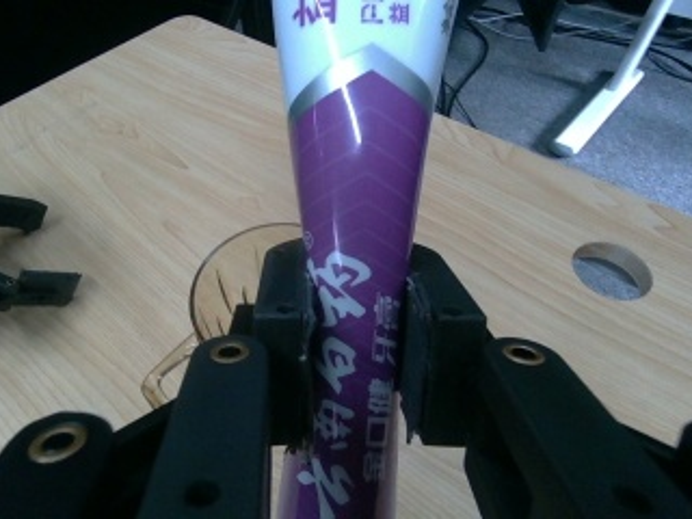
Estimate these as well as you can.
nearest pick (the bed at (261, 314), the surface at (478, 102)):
not in frame
d(the surface at (96, 89), the surface at (613, 22)) (cm):
186.2
estimated depth of the surface at (81, 392) (cm):
27.2
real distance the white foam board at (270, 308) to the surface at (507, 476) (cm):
no white foam board in this image
3D dist the surface at (677, 373) to the cup at (225, 286) (cm):
26.7
